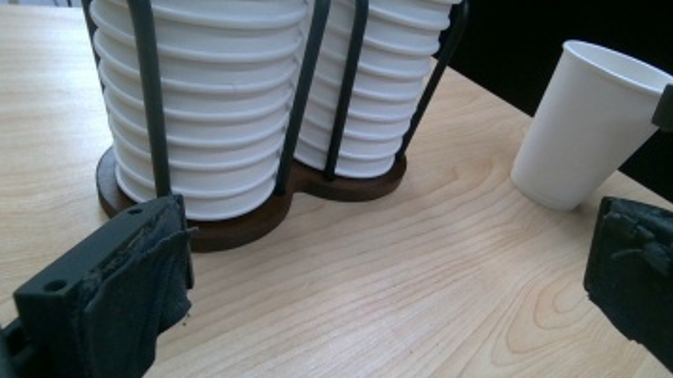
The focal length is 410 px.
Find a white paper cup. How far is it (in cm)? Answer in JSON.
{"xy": [592, 127], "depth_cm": 27.9}
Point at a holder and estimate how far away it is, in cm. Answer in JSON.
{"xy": [222, 235], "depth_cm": 20.4}
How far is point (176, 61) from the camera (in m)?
0.150
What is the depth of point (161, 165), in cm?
17.3
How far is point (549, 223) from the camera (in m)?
0.309
